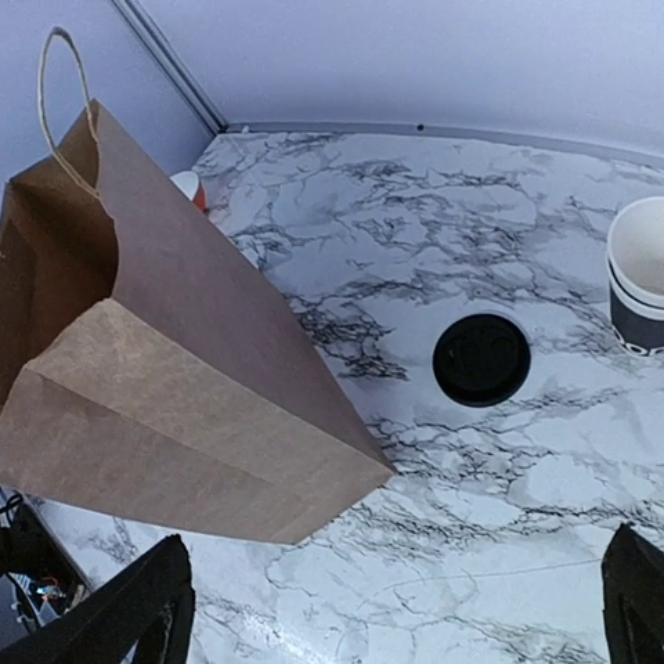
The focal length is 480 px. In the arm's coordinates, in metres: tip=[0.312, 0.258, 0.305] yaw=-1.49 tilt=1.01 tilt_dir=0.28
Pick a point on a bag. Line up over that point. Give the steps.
Bag: at (150, 386)
Where the gripper would land: (507, 572)
Error right in the image ≈ -0.119 m
Error up in the image ≈ 0.070 m
Image right, in the arm's axes = (cos(yaw), sin(yaw)) = (cos(-1.49), sin(-1.49)) = (0.081, -0.997)
Image up, in the arm's axes = (-sin(yaw), cos(yaw)) = (0.997, 0.081)
Move = error right * image right + error up * image up = -0.119 * (0.081, -0.997) + 0.070 * (0.997, 0.081) = (0.060, 0.124) m
New position = tip + move = (0.312, 0.258) + (0.060, 0.124) = (0.372, 0.382) m
Distance to move = sqrt(0.060^2 + 0.124^2) = 0.138 m
Lined up already (within 0.02 m)? 0.138 >= 0.02, so no
